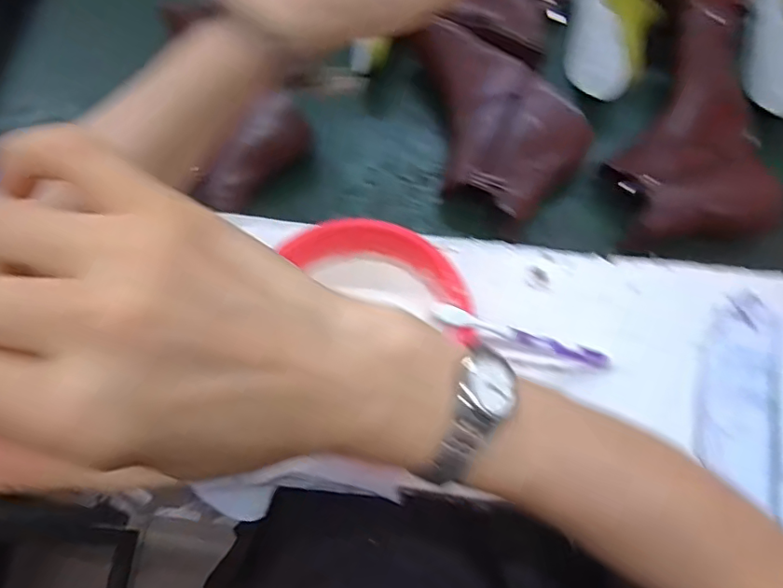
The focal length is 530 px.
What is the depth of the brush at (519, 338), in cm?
44.9
